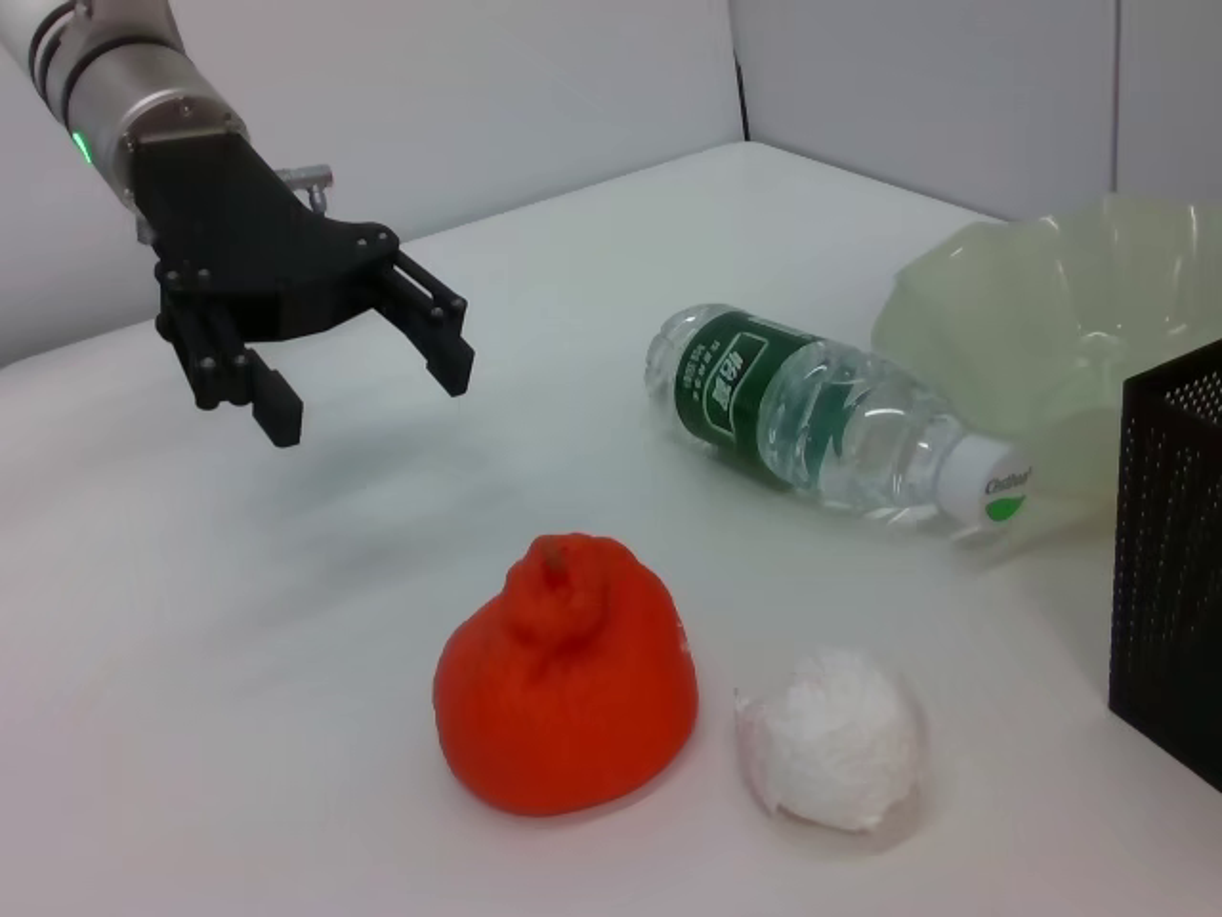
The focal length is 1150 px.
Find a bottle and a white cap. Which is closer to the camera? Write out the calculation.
Bottle: at (821, 415), depth ~ 44.3 cm
White cap: at (986, 472), depth ~ 39.6 cm
Comparison: 39.6 < 44.3
Closer: white cap
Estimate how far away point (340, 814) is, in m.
0.370
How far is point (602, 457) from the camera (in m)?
0.539
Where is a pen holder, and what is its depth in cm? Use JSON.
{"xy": [1169, 507], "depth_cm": 29.4}
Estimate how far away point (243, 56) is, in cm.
78.6
